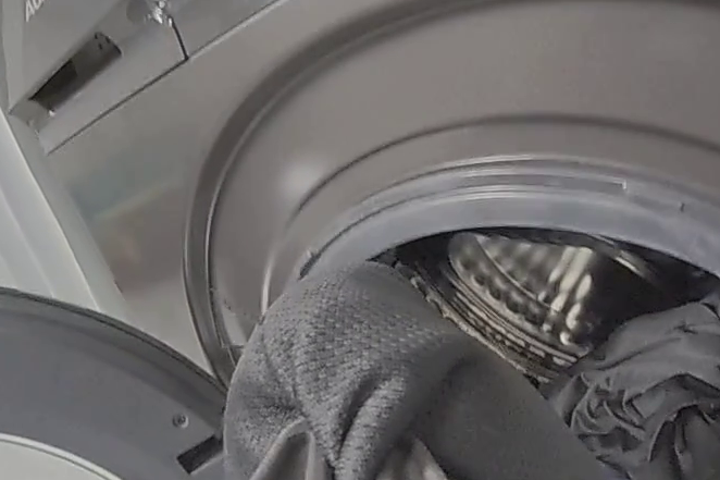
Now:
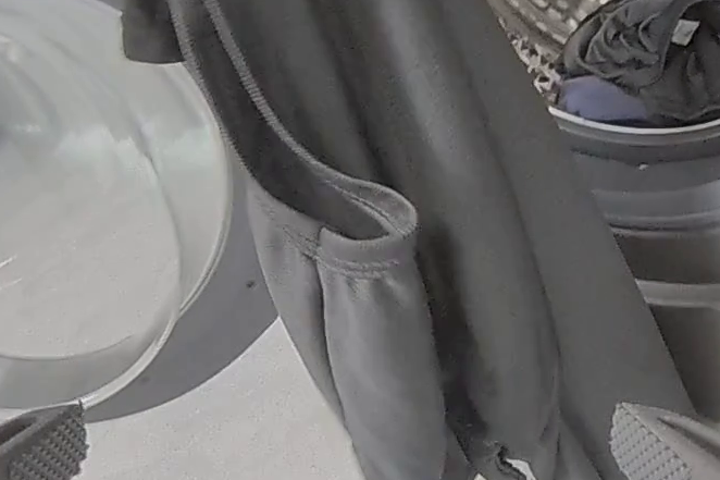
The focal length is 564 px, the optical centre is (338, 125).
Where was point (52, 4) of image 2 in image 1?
[14, 457]
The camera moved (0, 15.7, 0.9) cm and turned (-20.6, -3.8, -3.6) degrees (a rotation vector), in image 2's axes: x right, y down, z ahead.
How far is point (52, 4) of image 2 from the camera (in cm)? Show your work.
Same point in image 1: (14, 457)
Lens distortion: too large to triangulate
Depth ≈ 34.5 cm
